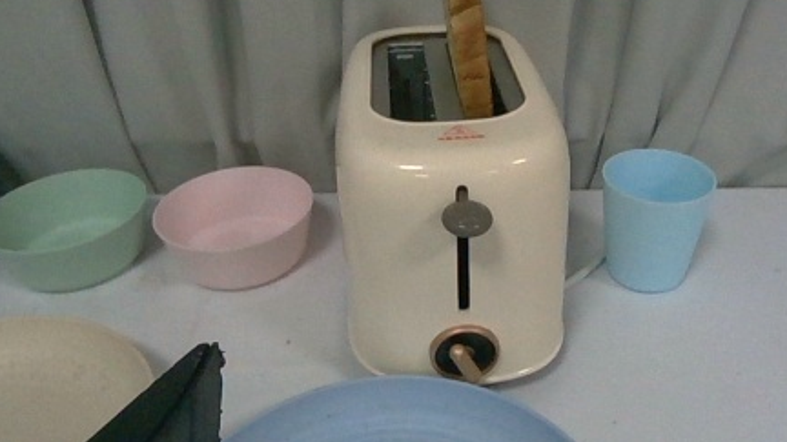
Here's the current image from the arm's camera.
Query: If a crop box centered on the toaster were slid until it was centered on the blue cup, would it slide left or right?
[A] right
[B] left
Result: [A]
Query: If the camera were pointing due south, would the blue cup be west or east of the toaster?
[A] east
[B] west
Result: [B]
Query: If you counted objects on each side of the photo's vertical midline, which side's count, right or left, would include the green bowl at x=79, y=217?
[A] right
[B] left
Result: [B]
Query: If this photo were printed on thin paper, held up to a light and viewed from the back, on which side would the pink bowl at x=234, y=226 be: left or right?
[A] right
[B] left
Result: [A]
